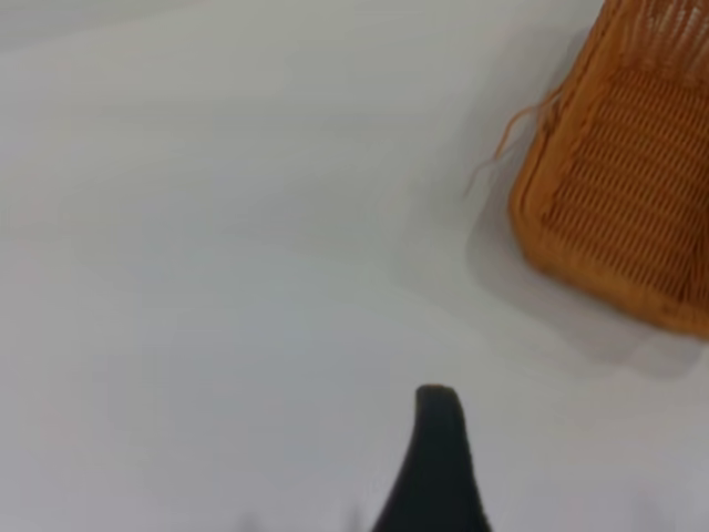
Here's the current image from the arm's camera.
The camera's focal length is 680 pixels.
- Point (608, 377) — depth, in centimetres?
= 52.9
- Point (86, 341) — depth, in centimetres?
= 50.9
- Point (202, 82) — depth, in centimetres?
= 60.6
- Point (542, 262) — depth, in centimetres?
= 51.5
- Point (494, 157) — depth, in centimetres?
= 59.9
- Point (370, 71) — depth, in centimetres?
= 62.5
